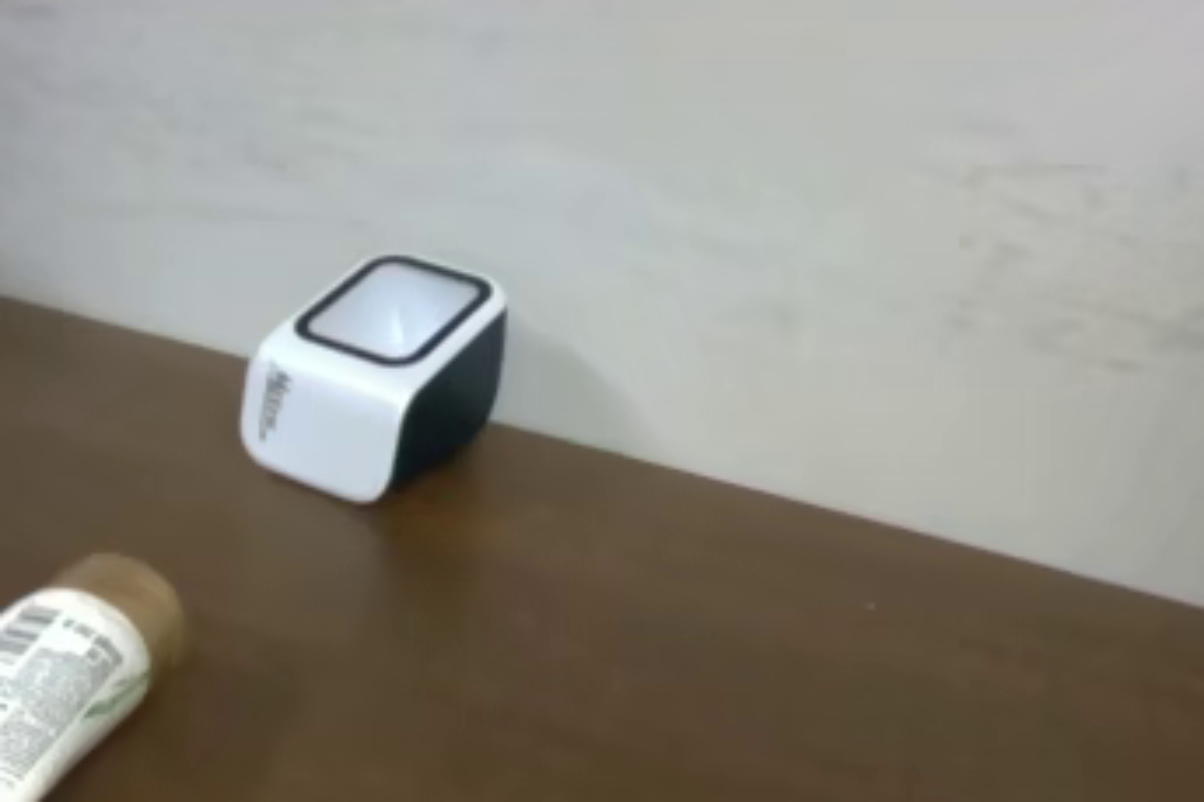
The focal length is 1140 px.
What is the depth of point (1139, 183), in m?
0.528
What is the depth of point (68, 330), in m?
0.687
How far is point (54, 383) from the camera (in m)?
0.616
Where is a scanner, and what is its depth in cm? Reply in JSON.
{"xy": [379, 376], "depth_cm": 53.0}
